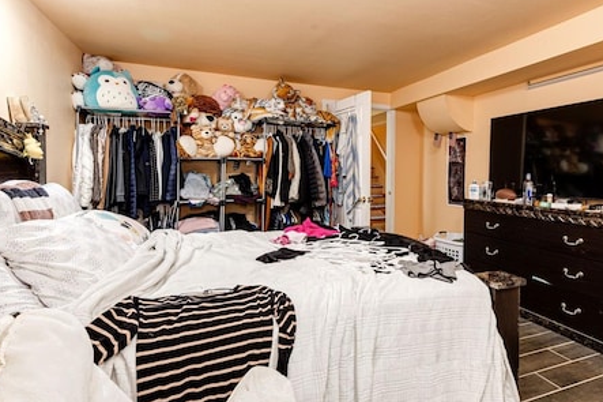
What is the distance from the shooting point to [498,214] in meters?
3.03

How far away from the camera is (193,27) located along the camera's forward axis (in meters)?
2.84

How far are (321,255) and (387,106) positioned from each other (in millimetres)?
3121

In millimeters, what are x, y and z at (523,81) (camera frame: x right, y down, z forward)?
(2077, -1119, 3126)

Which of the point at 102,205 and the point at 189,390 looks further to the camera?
the point at 102,205

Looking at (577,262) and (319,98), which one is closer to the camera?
(577,262)

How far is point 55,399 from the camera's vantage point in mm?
799

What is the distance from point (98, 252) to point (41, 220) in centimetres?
32

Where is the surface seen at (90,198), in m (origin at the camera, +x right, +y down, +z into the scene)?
(-1.72, -0.04, 3.39)

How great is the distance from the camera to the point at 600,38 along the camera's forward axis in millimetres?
2077

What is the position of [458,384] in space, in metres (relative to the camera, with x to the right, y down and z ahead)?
(0.67, 0.77, 1.52)

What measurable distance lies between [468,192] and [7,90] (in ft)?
12.2

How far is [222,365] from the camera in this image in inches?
51.0

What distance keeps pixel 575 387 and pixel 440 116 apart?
278 centimetres

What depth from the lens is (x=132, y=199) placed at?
3.54 m

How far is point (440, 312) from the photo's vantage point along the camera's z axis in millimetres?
1505

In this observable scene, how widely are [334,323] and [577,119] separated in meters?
2.54

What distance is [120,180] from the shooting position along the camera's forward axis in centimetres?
349

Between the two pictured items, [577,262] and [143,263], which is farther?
[577,262]

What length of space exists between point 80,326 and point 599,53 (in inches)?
128

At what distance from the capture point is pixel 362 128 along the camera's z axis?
142 inches

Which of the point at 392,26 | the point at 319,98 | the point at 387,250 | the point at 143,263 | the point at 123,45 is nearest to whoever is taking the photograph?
the point at 143,263

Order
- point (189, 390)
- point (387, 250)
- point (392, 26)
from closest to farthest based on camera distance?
point (189, 390), point (387, 250), point (392, 26)
